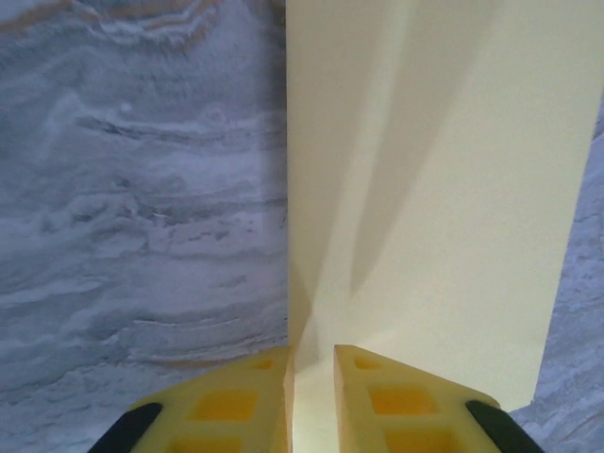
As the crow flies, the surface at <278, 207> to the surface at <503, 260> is 75 millimeters.
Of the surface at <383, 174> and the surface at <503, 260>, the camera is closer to the surface at <383, 174>.
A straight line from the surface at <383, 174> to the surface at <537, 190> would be 53 millimeters long.
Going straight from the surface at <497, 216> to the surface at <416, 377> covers 60 millimeters.
